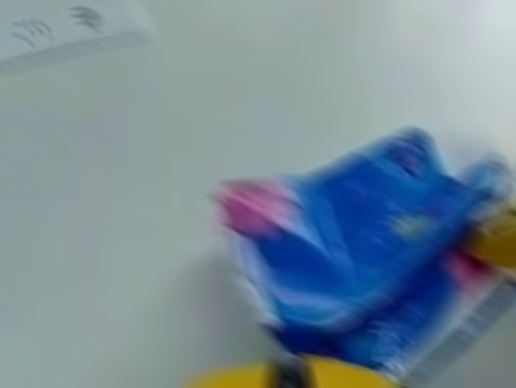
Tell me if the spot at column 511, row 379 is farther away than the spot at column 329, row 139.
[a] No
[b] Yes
[a]

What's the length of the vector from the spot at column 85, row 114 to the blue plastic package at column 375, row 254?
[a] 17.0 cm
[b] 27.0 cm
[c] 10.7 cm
[a]

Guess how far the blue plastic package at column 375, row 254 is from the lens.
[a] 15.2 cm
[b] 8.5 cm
[a]

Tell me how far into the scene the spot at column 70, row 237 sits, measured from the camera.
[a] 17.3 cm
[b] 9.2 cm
[a]

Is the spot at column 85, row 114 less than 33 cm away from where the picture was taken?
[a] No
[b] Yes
[b]

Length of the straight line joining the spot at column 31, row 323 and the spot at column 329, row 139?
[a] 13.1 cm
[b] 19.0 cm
[b]

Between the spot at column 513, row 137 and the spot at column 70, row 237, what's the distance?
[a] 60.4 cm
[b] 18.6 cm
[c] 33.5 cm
[c]

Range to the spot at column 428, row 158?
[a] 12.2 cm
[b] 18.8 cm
[b]

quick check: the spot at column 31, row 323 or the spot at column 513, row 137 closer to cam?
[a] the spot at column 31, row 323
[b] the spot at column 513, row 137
[a]

